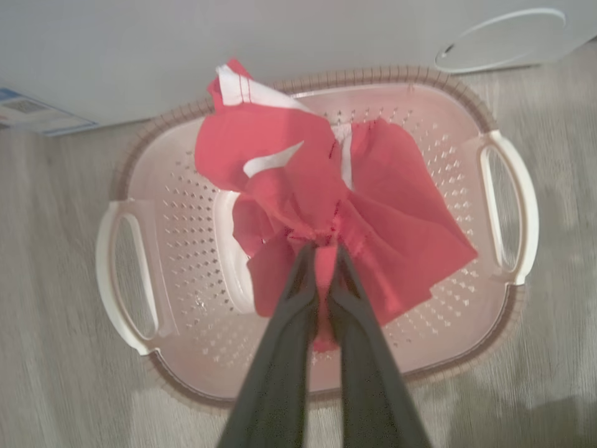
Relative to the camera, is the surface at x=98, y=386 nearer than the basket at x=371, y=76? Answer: no
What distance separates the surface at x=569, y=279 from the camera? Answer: 34.9 centimeters
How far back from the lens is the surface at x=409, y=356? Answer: 23.9 centimeters
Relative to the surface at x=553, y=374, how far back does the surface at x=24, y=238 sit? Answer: 11.8 centimeters
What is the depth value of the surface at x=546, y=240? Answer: 35.5 centimeters
